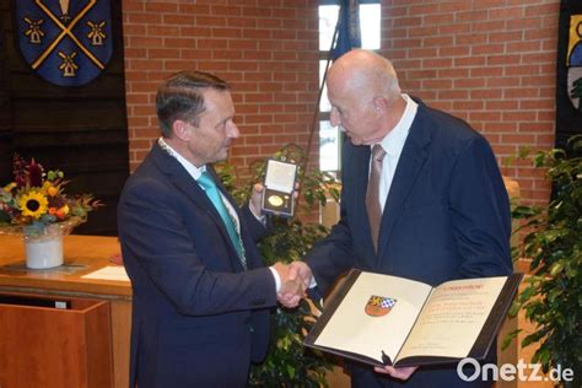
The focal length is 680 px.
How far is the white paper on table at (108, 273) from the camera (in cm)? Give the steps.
Edge pixels: (81, 276), (129, 279)
Physical span ≈ 19.6 cm
Span in the image = √((129 − 81)² + (279 − 276)²) = 48 px
Distance from the camera = focal length × physical span / span in the image = 680 × 19.6 / 48 = 277.7 cm
